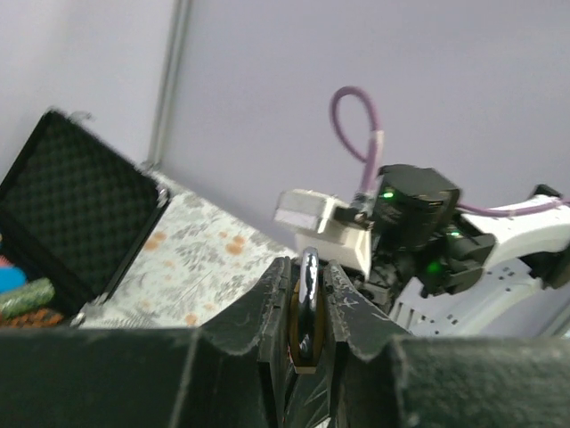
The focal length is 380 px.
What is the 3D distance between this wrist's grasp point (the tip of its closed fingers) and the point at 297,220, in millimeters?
100

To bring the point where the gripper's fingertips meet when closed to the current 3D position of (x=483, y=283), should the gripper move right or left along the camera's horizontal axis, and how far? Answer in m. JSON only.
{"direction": "right", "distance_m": 0.273}

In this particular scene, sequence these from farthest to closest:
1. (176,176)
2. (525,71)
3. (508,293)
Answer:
(176,176)
(525,71)
(508,293)

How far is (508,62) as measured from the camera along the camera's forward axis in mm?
650

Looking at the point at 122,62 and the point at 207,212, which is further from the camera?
the point at 207,212

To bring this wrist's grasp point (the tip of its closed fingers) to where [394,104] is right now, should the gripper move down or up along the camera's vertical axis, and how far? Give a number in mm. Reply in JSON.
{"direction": "up", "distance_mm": 241}

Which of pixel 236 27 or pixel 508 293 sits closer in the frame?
pixel 508 293

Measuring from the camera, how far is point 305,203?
248 mm

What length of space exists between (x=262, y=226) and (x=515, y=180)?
588mm

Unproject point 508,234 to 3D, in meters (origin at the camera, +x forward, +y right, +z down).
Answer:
(0.391, 0.239, 0.022)

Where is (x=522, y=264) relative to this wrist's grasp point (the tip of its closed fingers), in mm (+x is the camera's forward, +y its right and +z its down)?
(356, 320, 49)

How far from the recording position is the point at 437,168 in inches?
29.93

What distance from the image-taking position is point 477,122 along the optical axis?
70.2cm

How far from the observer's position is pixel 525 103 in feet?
2.156

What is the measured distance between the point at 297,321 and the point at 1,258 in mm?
690

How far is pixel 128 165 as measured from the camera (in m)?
0.603

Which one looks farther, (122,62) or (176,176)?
(176,176)

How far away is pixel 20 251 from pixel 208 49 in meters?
0.574

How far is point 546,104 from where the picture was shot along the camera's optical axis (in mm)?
643

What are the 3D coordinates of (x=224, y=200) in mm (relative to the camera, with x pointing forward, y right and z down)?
(1025, -157, -36)

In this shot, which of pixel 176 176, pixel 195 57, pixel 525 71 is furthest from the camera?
pixel 176 176

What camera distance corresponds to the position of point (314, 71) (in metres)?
0.812

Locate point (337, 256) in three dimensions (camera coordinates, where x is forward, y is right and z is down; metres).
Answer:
(0.260, 0.036, 0.029)

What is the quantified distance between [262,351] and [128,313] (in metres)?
0.639

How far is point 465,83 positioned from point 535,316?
0.495m

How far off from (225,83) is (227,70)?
2.9 cm

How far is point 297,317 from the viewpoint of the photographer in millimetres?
114
